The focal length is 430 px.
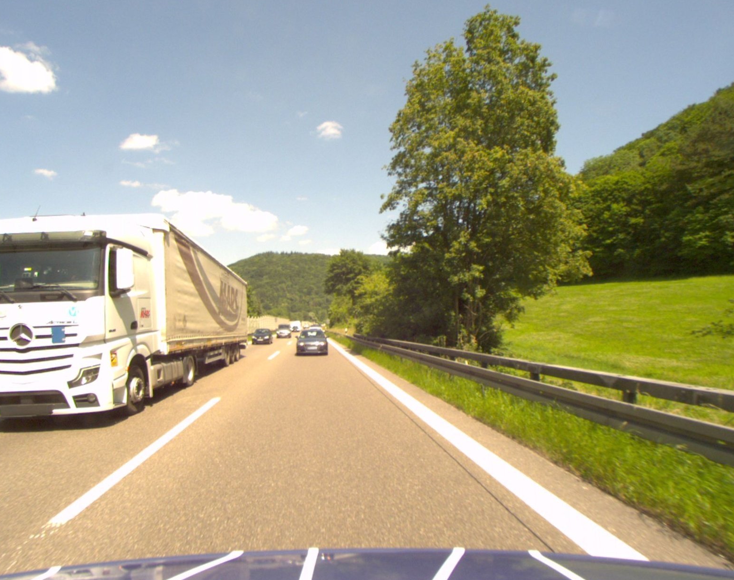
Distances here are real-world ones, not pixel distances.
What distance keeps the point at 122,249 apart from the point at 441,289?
45.6 ft

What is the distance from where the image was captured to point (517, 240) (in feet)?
72.3

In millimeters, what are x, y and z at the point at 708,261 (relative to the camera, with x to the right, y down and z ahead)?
(57782, -4301, 83116)

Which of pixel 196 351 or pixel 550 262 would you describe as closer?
pixel 196 351

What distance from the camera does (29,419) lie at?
5807 mm

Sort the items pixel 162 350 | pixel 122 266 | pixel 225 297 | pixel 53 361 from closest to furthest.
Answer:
pixel 53 361
pixel 122 266
pixel 162 350
pixel 225 297

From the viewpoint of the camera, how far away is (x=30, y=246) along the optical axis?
633cm

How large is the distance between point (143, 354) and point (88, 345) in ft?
5.42

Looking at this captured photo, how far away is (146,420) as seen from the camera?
7.29 metres

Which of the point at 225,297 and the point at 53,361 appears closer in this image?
the point at 53,361

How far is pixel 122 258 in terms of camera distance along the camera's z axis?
7.10 m

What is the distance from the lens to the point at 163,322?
894 centimetres

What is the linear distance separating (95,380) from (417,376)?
7.55m

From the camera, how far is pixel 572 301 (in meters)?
70.2

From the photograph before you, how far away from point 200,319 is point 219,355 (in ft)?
10.9

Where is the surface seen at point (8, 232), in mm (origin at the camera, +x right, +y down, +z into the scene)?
(-5851, -947, 6436)

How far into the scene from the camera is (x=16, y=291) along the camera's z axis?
23.6ft

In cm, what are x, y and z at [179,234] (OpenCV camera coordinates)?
(-468, -135, 1031)

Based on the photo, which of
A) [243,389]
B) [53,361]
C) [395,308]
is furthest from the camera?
[395,308]

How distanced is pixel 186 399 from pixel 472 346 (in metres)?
12.8

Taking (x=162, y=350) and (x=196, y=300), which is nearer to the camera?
(x=162, y=350)

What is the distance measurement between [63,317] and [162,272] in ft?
9.98

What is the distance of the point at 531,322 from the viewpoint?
5739cm
